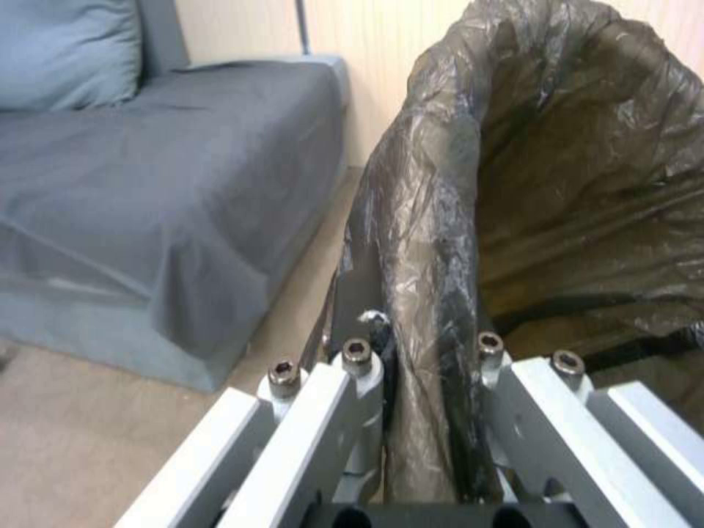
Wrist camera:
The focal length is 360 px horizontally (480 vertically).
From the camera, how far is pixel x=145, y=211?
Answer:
50.1 centimetres.
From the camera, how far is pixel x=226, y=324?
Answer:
55.9 centimetres.
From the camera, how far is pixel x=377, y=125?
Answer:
114.7 centimetres.
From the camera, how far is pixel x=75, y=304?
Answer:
64.6 centimetres.
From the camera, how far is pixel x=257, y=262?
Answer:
62.7 centimetres.
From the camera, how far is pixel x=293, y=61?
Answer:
102.5 centimetres.
